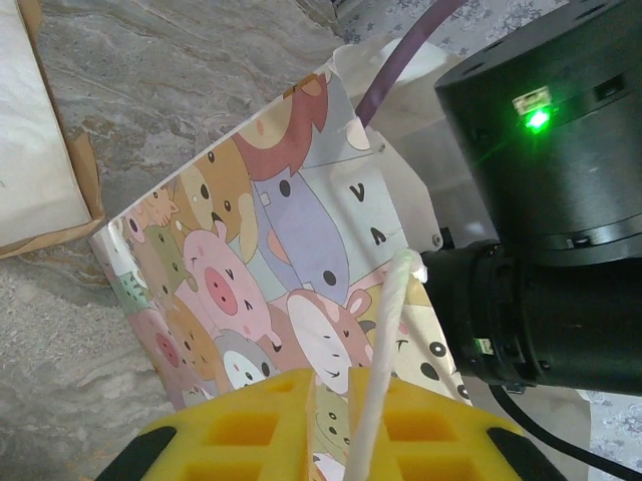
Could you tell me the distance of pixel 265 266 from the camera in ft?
0.554

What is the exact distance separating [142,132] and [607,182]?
1.167 feet

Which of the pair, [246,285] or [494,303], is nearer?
[494,303]

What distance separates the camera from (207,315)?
0.223m

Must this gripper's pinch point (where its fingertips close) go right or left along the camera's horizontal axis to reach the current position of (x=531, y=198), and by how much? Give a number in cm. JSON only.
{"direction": "right", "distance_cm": 5.2}

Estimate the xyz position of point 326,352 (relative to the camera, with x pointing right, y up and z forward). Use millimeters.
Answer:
(0, -47, 165)

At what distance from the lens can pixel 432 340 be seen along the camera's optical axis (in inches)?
4.93

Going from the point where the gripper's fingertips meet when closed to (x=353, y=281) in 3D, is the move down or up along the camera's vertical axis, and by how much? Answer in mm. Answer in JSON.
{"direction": "up", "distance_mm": 21}

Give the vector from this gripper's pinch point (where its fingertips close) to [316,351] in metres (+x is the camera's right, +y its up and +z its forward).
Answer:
(-0.005, -0.012, 0.076)

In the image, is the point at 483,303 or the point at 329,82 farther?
the point at 483,303

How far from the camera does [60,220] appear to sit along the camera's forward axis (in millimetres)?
267

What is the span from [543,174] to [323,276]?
3.15 inches

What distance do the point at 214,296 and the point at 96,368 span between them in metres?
0.150

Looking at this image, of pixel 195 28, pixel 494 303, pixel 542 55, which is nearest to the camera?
pixel 542 55

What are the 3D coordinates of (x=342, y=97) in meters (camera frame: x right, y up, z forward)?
(0.005, 0.043, 0.117)

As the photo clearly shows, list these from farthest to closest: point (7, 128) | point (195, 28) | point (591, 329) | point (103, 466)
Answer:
point (195, 28) → point (103, 466) → point (7, 128) → point (591, 329)

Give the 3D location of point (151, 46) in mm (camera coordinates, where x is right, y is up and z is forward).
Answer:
(-167, 187, 374)

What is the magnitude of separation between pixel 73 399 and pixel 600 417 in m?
0.649

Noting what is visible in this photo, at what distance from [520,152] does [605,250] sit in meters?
0.034

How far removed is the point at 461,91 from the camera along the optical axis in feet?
0.326

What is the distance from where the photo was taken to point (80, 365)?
11.07 inches

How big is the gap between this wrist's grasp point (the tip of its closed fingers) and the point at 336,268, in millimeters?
54

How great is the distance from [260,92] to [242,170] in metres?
0.342

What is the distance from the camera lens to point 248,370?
0.215 meters

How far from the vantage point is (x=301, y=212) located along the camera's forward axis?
0.143 m

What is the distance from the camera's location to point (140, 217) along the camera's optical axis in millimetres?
235

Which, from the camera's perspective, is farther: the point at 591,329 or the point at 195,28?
the point at 195,28
